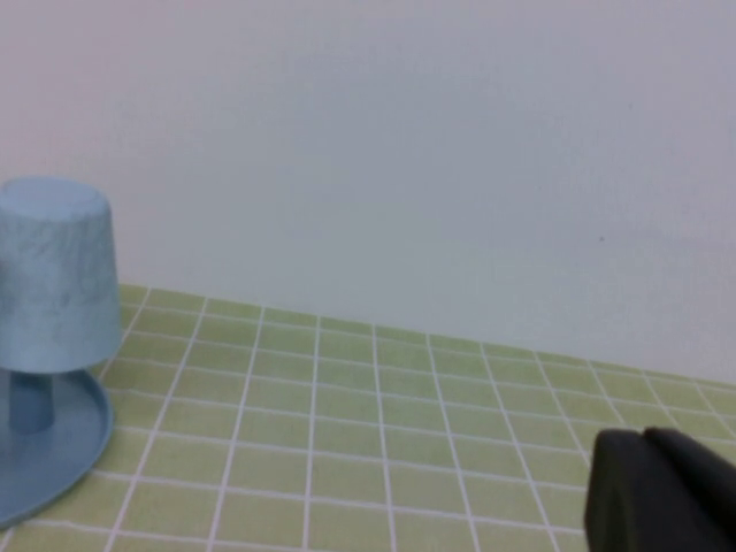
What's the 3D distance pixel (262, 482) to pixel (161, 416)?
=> I get 89 mm.
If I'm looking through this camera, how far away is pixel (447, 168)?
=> Roughly 578 mm from the viewpoint.
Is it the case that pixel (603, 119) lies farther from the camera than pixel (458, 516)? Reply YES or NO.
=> YES
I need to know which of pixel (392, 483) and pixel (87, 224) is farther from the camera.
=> Pixel (392, 483), it's more distant.
